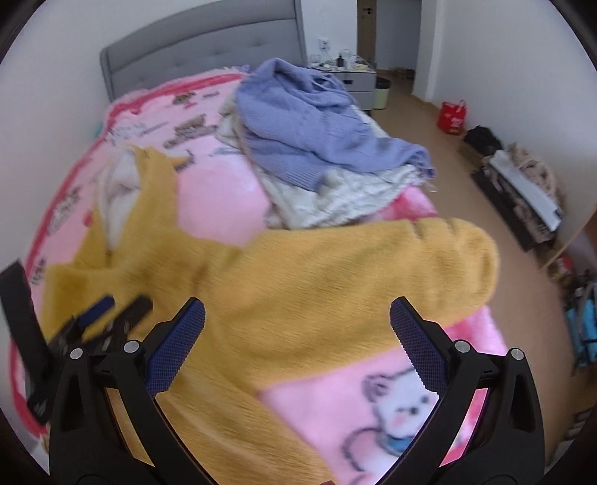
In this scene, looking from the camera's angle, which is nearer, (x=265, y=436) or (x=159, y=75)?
(x=265, y=436)

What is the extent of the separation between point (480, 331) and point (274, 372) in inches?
12.32

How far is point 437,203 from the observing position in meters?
1.108

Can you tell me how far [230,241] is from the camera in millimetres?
390

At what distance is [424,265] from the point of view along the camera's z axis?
305 mm

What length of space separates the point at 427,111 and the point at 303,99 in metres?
2.172

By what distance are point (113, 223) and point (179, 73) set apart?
4.722 feet

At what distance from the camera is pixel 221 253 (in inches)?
12.90

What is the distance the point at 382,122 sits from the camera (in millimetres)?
1625

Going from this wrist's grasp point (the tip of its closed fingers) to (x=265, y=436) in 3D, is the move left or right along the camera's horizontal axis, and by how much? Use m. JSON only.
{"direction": "left", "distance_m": 0.033}

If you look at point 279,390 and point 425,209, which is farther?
point 425,209

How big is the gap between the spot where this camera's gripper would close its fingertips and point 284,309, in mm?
166

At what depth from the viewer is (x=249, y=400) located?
0.616 ft

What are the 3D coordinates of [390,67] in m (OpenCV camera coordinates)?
(1.471, -2.732, 2.657)

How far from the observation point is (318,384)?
23.9 centimetres

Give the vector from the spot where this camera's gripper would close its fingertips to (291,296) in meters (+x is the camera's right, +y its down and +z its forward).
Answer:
(-0.009, 0.036, 0.167)

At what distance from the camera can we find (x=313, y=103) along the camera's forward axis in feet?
1.460

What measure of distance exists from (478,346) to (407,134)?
1.711 meters

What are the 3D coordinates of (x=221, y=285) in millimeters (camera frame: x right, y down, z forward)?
(-103, 62, 299)

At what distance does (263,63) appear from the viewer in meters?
0.402

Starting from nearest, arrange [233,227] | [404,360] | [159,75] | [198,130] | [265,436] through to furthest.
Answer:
1. [265,436]
2. [404,360]
3. [233,227]
4. [198,130]
5. [159,75]

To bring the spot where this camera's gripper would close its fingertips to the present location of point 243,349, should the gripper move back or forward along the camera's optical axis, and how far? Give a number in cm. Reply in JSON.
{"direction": "forward", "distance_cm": 12.3}

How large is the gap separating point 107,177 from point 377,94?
6.585 ft

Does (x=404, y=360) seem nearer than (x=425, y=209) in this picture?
Yes

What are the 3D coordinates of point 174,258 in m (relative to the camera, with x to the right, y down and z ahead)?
(-0.192, 0.028, 0.325)

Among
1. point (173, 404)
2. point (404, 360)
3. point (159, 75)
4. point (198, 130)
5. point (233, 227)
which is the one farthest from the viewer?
point (159, 75)

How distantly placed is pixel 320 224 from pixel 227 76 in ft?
4.140
